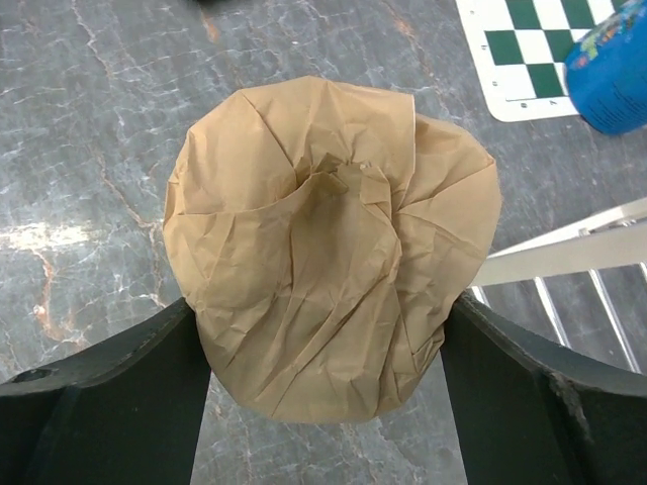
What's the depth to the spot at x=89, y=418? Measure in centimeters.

roughly 6.8 cm

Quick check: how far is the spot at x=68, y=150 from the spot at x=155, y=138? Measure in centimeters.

roughly 5.5 cm

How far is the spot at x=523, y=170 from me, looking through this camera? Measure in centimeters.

roughly 39.4 cm

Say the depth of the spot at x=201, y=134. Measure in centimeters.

roughly 12.6 cm

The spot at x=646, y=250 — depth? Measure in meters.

roughly 0.191 m

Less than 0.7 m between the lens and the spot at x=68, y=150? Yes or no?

yes

